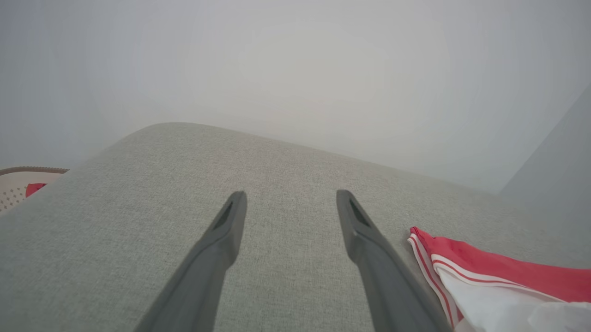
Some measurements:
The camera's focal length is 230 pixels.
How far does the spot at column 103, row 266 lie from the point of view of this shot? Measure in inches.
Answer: 7.2
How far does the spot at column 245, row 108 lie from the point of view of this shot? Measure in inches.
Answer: 23.5
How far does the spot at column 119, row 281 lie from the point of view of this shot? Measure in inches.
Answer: 6.8
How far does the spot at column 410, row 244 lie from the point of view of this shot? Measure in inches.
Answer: 10.3
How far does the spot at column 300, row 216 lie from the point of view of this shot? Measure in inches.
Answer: 10.5
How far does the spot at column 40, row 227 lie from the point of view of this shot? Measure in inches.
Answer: 7.9
